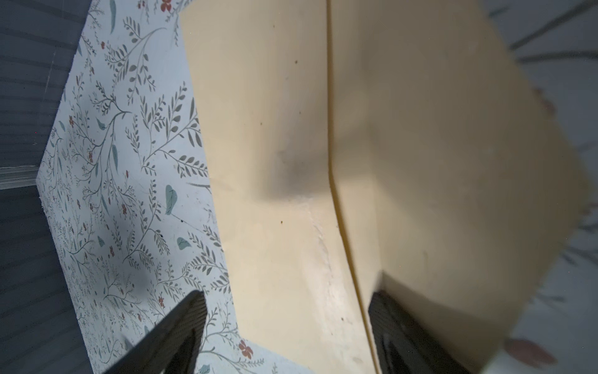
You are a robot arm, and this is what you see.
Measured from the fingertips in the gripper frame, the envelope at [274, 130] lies 0.6 cm to the left, 6.0 cm up and 5.2 cm forward.
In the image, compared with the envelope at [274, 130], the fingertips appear lower.
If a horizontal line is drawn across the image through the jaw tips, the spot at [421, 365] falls below it.
